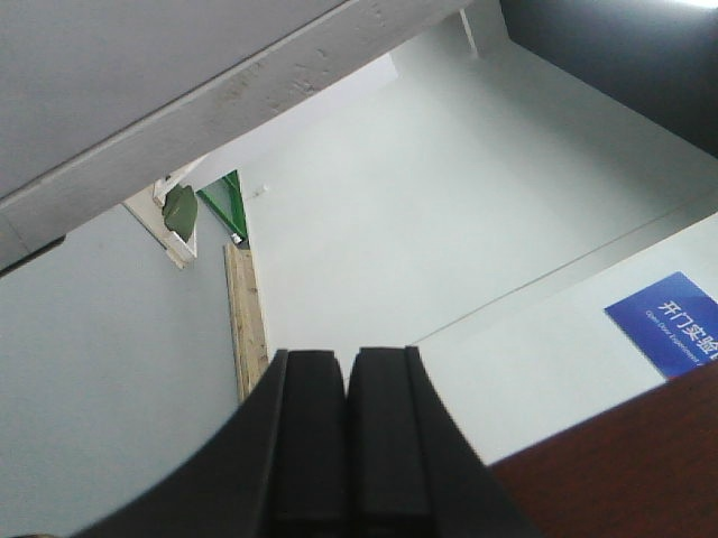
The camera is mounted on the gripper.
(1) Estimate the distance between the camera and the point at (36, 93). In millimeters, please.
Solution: 367 millimeters
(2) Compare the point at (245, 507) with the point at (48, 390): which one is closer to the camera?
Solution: The point at (245, 507)
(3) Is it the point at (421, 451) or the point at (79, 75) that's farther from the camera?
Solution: The point at (79, 75)
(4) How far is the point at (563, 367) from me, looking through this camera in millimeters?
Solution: 1842 millimeters
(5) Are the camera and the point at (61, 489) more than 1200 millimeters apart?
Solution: Yes
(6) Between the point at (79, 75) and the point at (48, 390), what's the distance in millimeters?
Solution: 1738 millimeters
